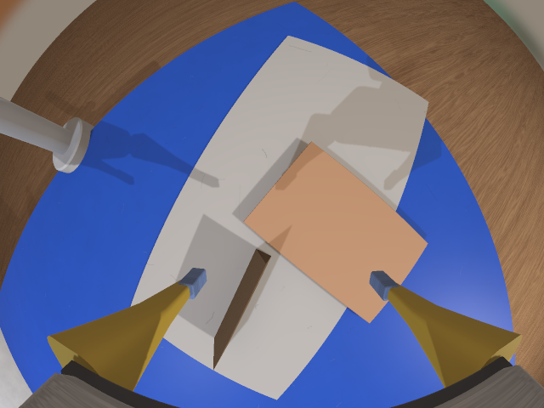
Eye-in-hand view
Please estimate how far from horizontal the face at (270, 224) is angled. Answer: 0 degrees
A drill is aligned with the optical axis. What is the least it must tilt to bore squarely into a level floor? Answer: 8 degrees
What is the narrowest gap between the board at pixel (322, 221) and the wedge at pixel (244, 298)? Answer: 0.008 m
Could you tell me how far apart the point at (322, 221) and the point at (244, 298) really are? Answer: 0.095 m
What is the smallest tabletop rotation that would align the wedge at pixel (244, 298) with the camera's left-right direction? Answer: 65 degrees
